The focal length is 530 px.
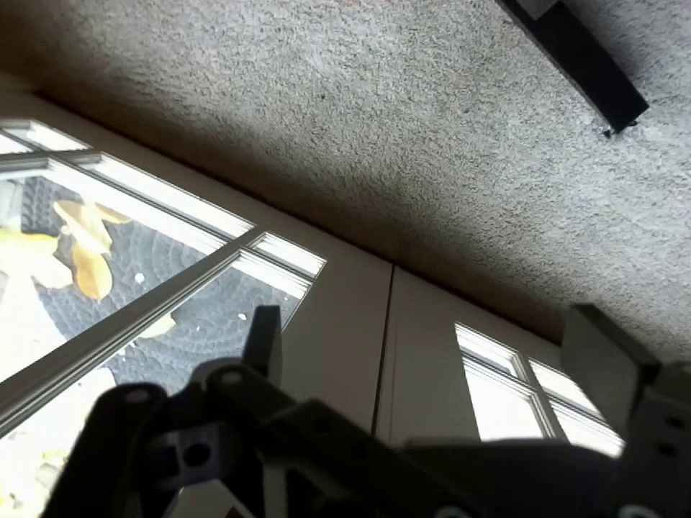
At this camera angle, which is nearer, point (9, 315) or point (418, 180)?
point (9, 315)

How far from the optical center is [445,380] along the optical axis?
68.2 cm

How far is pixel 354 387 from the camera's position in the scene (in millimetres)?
568

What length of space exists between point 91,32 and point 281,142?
1.620 feet

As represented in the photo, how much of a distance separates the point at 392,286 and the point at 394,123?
369mm

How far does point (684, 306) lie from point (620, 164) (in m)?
0.342

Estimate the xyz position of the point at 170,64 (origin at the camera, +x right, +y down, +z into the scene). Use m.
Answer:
(-0.388, -0.432, 1.162)

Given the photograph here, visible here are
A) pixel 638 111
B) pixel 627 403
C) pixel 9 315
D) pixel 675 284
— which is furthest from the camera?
pixel 675 284

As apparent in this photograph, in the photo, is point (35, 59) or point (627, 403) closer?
point (627, 403)

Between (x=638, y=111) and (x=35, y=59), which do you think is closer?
(x=638, y=111)

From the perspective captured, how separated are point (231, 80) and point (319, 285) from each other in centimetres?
58.8

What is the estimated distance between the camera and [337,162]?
1168 millimetres

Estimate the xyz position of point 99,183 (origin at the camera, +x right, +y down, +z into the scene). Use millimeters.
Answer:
(-427, -132, 903)

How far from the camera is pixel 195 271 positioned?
0.725 meters

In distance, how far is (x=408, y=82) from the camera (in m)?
1.104

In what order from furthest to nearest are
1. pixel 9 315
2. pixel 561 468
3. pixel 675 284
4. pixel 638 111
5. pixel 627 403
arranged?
pixel 675 284
pixel 638 111
pixel 9 315
pixel 627 403
pixel 561 468

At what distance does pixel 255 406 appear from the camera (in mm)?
104

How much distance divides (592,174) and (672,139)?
0.511 ft

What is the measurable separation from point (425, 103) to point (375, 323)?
0.556 metres

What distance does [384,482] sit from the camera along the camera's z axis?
77mm

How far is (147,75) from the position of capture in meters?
1.175

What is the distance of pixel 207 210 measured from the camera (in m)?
1.013

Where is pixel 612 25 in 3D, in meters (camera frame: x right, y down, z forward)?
(0.507, -0.445, 1.030)
